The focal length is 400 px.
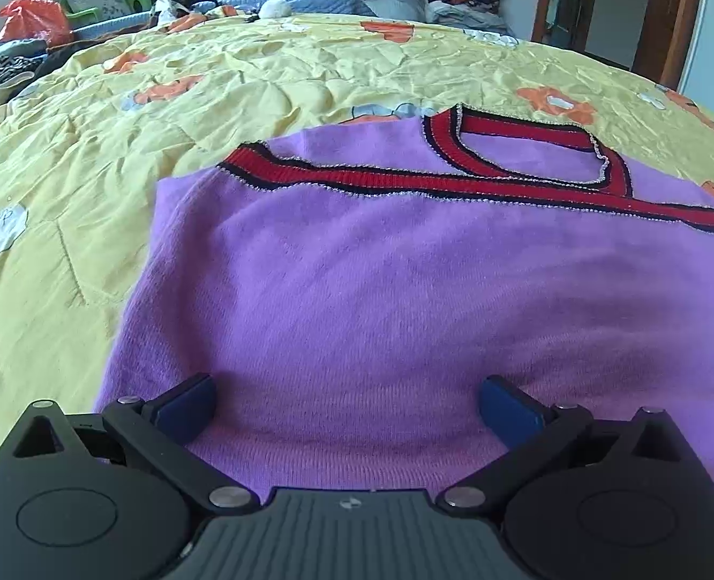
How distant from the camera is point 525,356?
0.15 meters

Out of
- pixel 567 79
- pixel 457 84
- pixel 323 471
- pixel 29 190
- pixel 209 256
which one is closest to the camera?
pixel 323 471

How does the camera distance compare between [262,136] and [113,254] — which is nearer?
[113,254]

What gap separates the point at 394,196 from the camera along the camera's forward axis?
0.686 ft

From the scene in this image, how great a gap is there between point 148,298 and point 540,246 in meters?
0.19

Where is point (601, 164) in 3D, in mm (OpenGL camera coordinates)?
(207, 106, -280)

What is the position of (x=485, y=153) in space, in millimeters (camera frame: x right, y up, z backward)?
(95, 101, -274)

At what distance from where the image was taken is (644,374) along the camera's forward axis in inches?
5.60

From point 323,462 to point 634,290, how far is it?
17.5cm

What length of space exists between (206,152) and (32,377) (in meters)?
0.20

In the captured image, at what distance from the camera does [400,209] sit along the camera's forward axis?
20.2cm

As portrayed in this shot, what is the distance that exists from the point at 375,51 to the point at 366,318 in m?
0.43

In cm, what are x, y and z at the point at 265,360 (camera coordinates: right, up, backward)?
(-3.6, -2.8, -15.3)

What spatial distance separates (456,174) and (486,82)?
0.24 metres

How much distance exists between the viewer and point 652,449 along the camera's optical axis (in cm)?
7.0

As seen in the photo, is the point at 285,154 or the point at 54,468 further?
the point at 285,154

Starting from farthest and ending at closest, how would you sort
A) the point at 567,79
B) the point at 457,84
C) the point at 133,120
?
the point at 567,79
the point at 457,84
the point at 133,120

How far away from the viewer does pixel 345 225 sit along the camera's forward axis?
7.64 inches

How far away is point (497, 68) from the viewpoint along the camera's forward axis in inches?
17.51

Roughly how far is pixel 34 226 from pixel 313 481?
0.26 m

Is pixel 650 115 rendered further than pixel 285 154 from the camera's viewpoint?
Yes

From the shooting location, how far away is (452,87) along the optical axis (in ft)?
1.23

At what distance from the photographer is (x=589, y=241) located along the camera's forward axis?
0.20m
